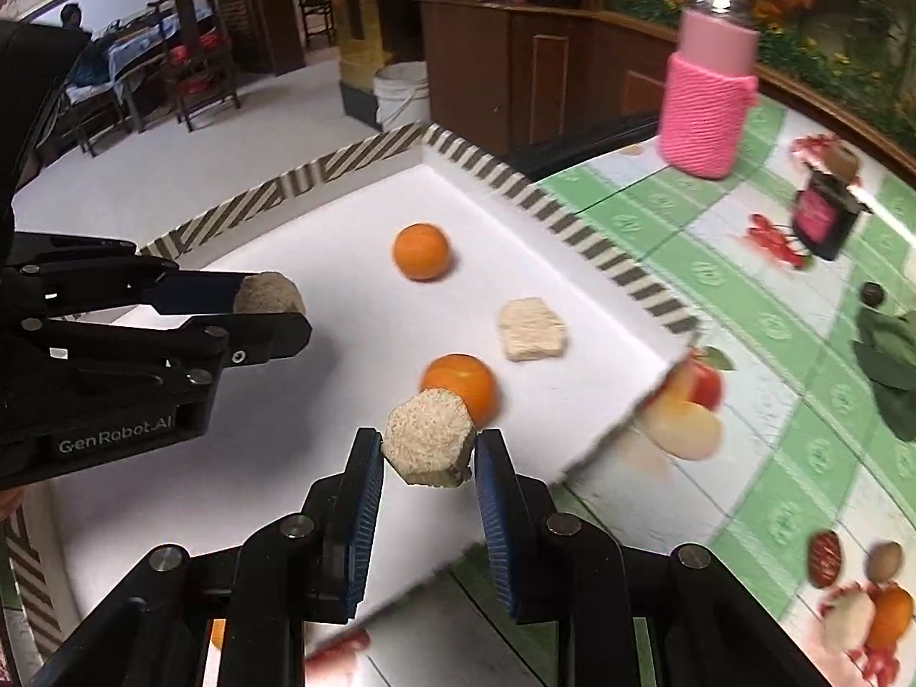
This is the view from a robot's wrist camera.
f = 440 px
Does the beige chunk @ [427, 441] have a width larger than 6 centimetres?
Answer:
nope
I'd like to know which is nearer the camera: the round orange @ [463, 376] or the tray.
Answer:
the round orange
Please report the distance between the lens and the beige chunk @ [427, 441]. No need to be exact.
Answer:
about 11 centimetres
